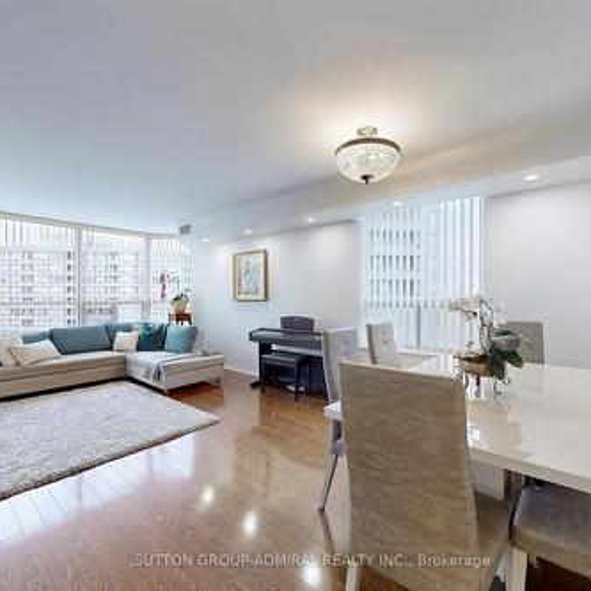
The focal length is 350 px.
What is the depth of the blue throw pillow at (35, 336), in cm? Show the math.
Edges: (22, 338), (50, 334)
Actual size ~ 40.9 cm
Size in pixels = sqrt((50 - 22)**2 + (338 - 334)**2) = 28 px
Depth = focal length * actual size / size in pixels = 350 * 40.9 / 28 = 511.2 cm
